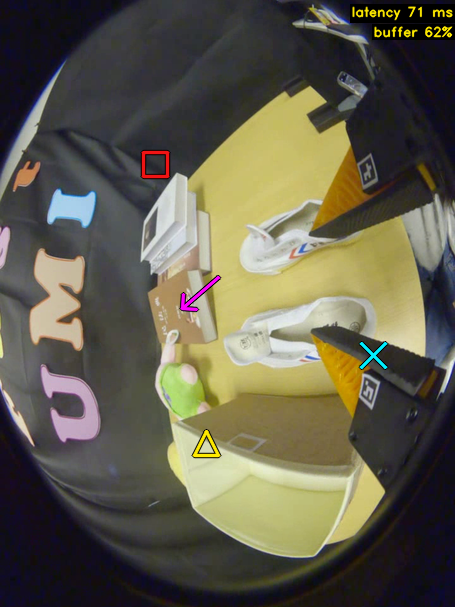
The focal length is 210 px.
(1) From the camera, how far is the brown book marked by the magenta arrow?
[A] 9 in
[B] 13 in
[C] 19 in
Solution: [C] 19 in
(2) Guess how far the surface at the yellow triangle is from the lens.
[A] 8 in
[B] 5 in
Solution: [A] 8 in
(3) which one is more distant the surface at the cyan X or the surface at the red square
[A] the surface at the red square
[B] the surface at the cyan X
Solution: [A] the surface at the red square
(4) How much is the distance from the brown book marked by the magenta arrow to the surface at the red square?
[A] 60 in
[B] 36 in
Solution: [B] 36 in
